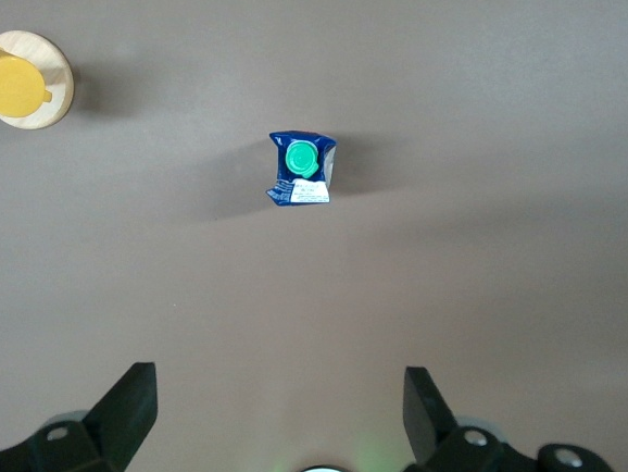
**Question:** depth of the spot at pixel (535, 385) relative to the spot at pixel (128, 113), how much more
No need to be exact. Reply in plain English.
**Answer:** The camera's distance to the spot at pixel (535, 385) is greater than its distance to the spot at pixel (128, 113) by 94 mm.

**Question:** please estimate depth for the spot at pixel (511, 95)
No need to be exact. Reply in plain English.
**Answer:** The camera depth at the spot at pixel (511, 95) is 587 mm.

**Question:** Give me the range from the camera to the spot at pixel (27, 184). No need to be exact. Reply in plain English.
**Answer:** The spot at pixel (27, 184) sits 616 mm from the camera.

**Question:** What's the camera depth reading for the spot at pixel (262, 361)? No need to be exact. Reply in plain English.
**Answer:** The spot at pixel (262, 361) sits 679 mm from the camera.

